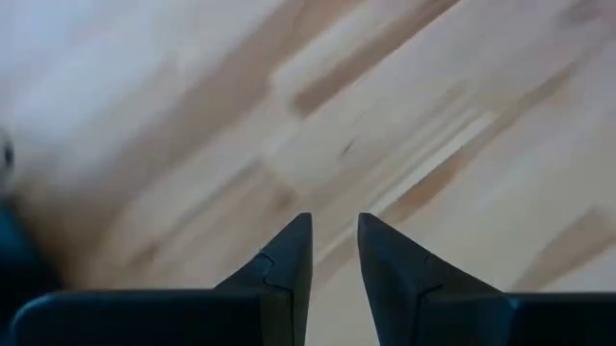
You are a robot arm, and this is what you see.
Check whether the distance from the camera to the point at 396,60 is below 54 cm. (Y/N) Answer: Y
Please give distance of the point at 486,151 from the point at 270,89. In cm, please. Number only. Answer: 16.7
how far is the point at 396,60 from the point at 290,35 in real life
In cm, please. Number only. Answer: 8.2
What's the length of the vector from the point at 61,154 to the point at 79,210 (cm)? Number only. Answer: 4.4
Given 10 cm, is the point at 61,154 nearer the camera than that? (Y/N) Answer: N
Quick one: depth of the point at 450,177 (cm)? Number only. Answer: 23.0
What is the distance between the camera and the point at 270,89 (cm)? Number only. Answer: 23.1
